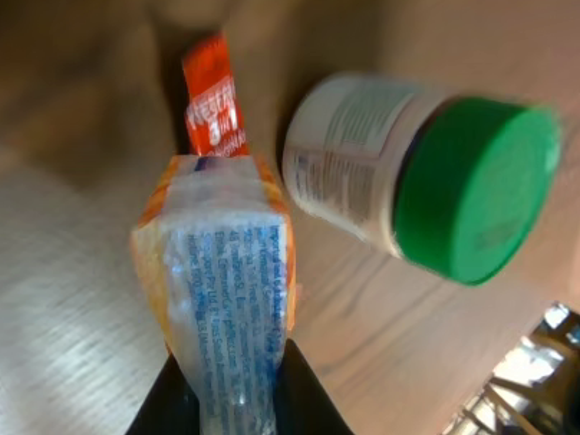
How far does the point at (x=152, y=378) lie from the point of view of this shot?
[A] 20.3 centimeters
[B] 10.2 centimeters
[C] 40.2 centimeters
[A] 20.3 centimeters
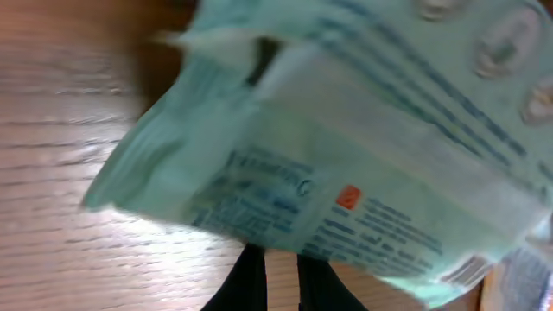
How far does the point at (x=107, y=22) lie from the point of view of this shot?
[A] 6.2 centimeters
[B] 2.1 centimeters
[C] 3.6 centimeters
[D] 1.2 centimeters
[A] 6.2 centimeters
